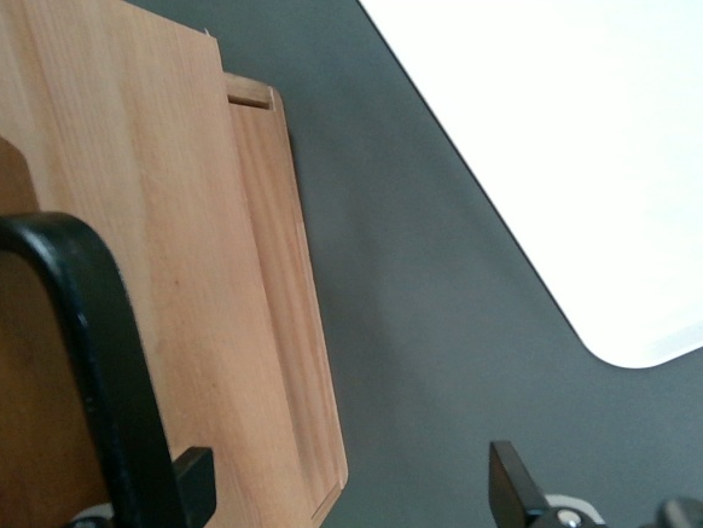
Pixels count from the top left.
Operator: Tell me whether the handle at x=93, y=350 is above or below the gripper axis in the wrist view, and how far.
A: down: 2.0 inches B: up: 2.0 inches
Robot: B
Operator: Side offset from my fingertips to the handle at x=93, y=350?
A: right: 1.7 inches B: left: 1.7 inches
Robot: B
